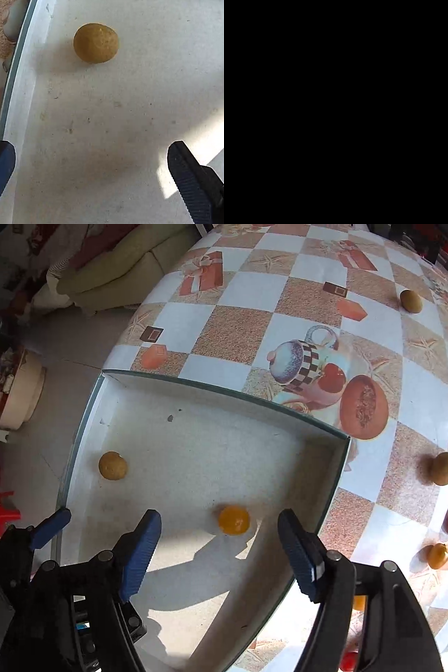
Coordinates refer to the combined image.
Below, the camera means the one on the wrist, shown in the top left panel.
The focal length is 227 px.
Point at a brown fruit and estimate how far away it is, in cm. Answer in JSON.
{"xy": [96, 48], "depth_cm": 12.9}
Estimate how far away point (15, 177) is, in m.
0.139
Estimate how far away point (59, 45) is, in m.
0.160
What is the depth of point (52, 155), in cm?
14.0
